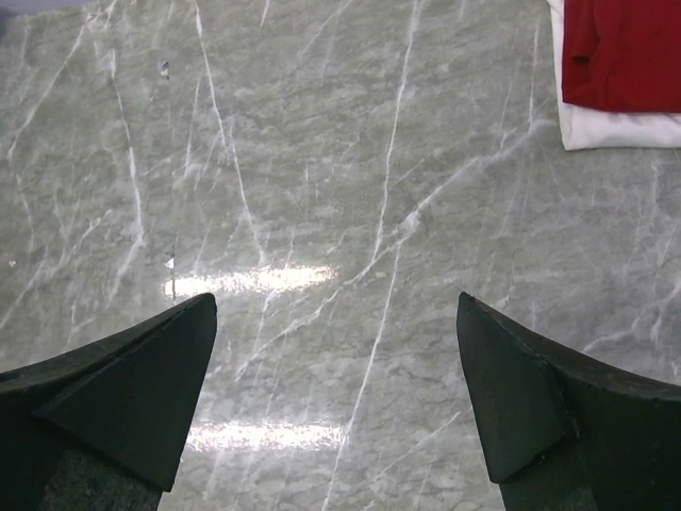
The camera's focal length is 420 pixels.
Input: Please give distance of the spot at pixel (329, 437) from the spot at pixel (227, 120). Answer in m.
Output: 0.31m
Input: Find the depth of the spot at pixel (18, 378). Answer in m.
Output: 0.08m
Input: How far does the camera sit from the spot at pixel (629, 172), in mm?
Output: 351mm
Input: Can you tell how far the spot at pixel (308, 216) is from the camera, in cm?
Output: 39cm
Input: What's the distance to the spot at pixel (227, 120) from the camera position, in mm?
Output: 408mm
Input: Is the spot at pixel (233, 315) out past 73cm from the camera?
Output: No
